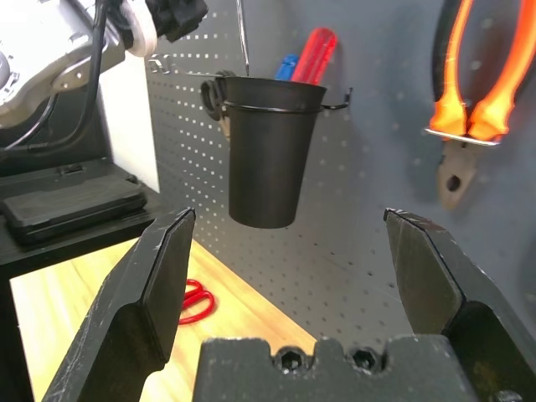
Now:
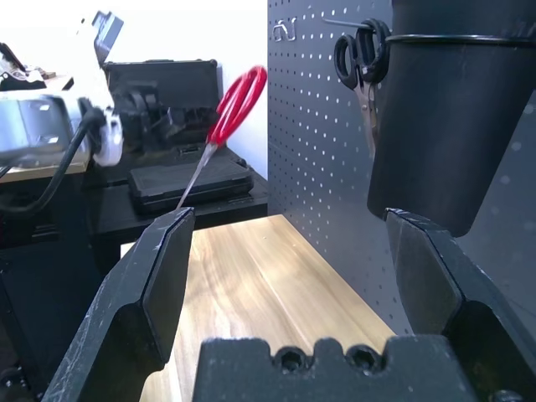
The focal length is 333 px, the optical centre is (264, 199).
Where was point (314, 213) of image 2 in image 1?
[204, 221]
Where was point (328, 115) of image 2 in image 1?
[204, 138]
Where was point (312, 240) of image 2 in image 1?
[206, 244]
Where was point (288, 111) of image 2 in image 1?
[171, 134]
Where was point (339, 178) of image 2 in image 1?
[219, 189]
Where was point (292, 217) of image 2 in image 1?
hidden
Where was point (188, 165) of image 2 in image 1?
[73, 187]
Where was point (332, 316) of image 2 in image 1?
[226, 304]
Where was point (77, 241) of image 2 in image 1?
out of view
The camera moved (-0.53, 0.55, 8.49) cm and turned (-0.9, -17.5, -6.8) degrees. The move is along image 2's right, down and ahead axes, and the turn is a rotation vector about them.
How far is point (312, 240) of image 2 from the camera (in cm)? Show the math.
Match in image 1: (206, 244)
Lens distortion: small
Without the rotation = (206, 244) rotated by (0.9, 17.5, 6.8) degrees = (304, 237)
Disparity in x = 304 - 312 = -8 px, too small to triangulate
Estimated depth ≈ 52.4 cm
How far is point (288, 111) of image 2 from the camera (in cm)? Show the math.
Match in image 1: (171, 134)
Lens distortion: small
Without the rotation = (171, 134) rotated by (0.9, 17.5, 6.8) degrees = (283, 126)
Disparity in y = 126 - 111 = 15 px
Pixels from centre = 126 - 199 = -73 px
Depth = (focal length × move down - pixels from centre × move ahead) / disparity = (333 × 0.55 - (-73) × 8.49) / 15 = (183.15 - (-619.77)) / 15 = 802.92 / 15 = 53.5 cm
